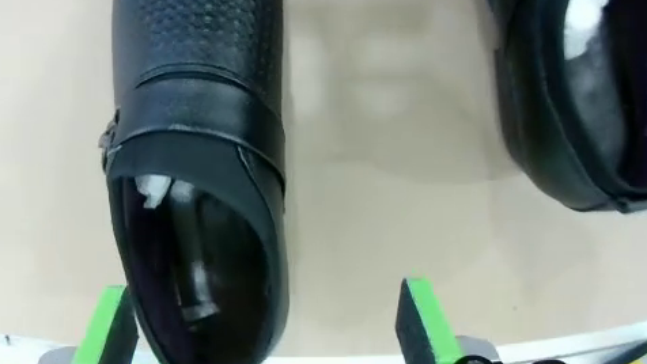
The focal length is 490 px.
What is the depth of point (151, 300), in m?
0.19
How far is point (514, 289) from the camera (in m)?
0.27
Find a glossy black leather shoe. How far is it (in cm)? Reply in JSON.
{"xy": [195, 136], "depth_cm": 17.7}
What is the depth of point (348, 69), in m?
0.25
